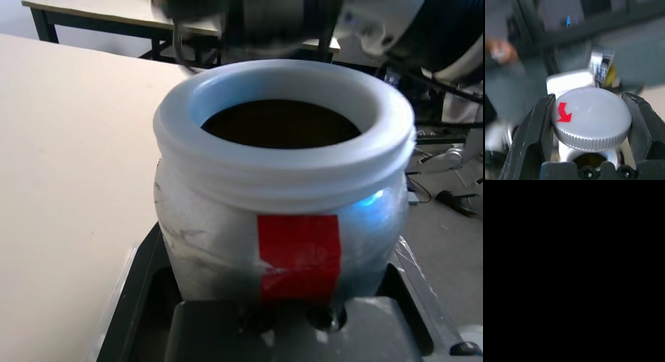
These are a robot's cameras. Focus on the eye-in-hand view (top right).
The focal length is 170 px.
Distance of the grey cap seen at x=590, y=117 from the lens?

The grey cap seen at x=590, y=117 appears at a camera distance of 4.2 inches.

Please report the distance between the lens and the spot at pixel x=630, y=21.

The spot at pixel x=630, y=21 has a depth from the camera of 39.7 inches.

Quick one: the spot at pixel x=644, y=81 or the spot at pixel x=515, y=147, which is farther out from the camera?

Ranking the spot at pixel x=515, y=147 and the spot at pixel x=644, y=81 by depth, the farther comes out as the spot at pixel x=644, y=81.

distance camera the spot at pixel x=495, y=30

The camera sees the spot at pixel x=495, y=30 at a depth of 44.4 inches.

depth of the spot at pixel x=545, y=71

Along the camera's viewing axis, the spot at pixel x=545, y=71 is 48.5 inches out.

Determine whether the spot at pixel x=537, y=91 is located at a distance greater than 100 inches from the camera. True or false?

false

